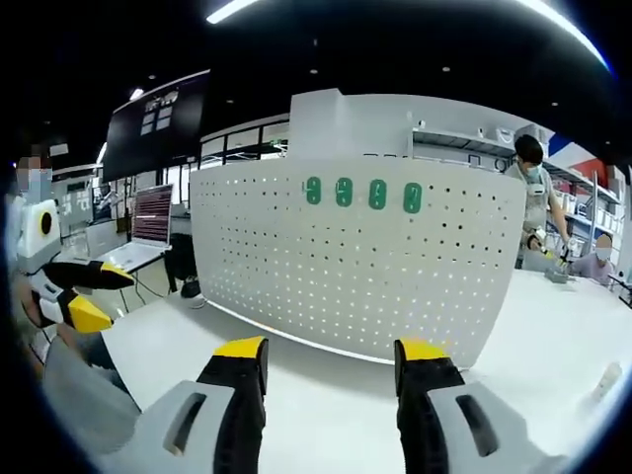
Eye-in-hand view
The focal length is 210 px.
**How far off is the white pegboard at [355, 257] from whoever took this picture (millimetres)?**
331 millimetres

**How far off is point [241, 275] from whoever took this picture (millimetres)?**
436 millimetres

**How far off is point [474, 134] from whoever took this picture (millimetres)?**
2010 millimetres

**How far off is point [448, 115] from whoever took this picture (millimetres)?**
2078 millimetres

**How far off is point [264, 258] from whoever took this picture (millimetres)?**
398 millimetres

**How far off is point [254, 226] from whoever took this picture (millimetres)?**
391 millimetres

